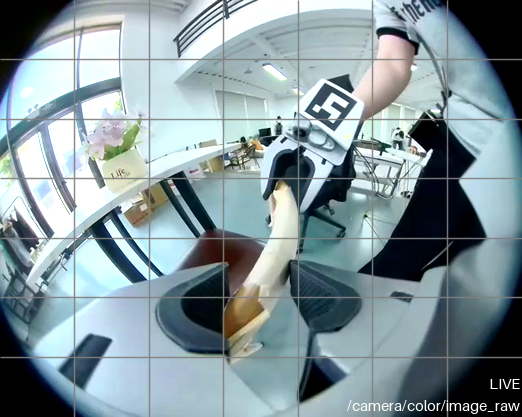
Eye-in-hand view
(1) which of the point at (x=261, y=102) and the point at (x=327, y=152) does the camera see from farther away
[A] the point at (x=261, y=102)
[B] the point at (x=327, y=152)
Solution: [A]
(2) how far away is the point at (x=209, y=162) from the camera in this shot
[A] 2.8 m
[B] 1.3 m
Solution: [A]
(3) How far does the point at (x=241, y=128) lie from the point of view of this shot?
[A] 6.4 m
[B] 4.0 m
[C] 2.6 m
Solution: [B]
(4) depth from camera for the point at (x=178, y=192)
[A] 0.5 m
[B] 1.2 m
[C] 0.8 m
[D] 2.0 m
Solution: [D]
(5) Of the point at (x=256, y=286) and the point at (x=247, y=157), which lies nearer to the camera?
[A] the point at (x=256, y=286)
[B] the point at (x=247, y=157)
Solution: [A]
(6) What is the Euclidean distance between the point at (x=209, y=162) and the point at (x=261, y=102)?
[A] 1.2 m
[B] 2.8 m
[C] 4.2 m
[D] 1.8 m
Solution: [C]
